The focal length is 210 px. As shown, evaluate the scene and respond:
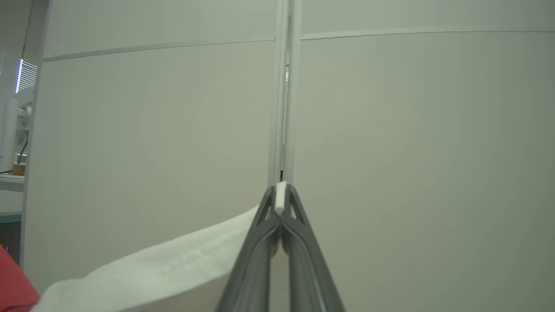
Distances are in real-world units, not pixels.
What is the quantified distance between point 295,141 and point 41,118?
1017 millimetres

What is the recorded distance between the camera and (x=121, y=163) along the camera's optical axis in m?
0.727

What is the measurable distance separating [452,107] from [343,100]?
27.9cm

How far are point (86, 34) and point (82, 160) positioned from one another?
49.7 cm

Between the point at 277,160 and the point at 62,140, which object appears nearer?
the point at 277,160

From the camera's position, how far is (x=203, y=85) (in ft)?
2.251

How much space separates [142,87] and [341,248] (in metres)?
0.823

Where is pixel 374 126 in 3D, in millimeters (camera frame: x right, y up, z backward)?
(264, 127, -579)

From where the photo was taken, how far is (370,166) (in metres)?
0.574

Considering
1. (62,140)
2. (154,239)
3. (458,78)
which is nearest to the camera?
(458,78)

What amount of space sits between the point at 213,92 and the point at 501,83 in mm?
785

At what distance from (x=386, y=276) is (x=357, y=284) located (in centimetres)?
7.7

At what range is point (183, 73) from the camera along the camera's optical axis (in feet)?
2.312

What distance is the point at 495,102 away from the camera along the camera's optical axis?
51.4 cm

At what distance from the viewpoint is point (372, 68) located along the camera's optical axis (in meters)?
0.591

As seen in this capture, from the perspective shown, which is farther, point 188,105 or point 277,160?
point 188,105

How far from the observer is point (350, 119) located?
593mm

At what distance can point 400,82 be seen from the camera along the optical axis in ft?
1.880

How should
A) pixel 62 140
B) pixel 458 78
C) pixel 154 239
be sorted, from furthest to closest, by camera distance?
pixel 62 140 > pixel 154 239 > pixel 458 78

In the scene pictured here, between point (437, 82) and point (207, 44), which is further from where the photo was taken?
point (207, 44)

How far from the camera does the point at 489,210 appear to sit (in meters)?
0.506

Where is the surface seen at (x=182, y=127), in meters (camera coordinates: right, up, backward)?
(-0.303, 0.148, -0.691)

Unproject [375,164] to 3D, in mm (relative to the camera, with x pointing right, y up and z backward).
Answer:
(263, 23, -571)
